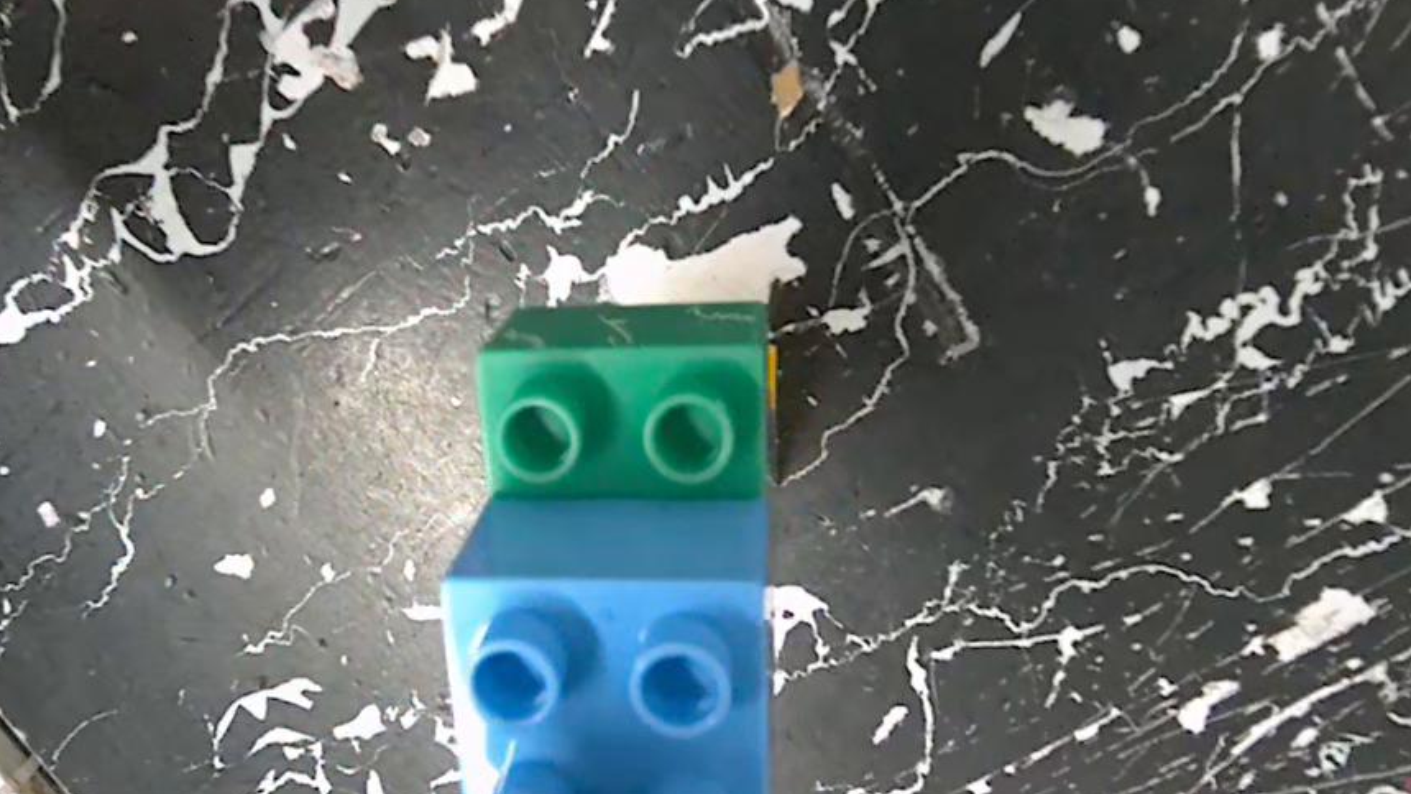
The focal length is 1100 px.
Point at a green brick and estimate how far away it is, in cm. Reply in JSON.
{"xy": [623, 400], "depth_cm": 11.6}
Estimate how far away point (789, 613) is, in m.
0.250
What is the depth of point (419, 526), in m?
0.258
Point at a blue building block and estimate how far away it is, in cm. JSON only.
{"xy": [602, 597], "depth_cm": 10.5}
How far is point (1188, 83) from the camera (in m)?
0.205
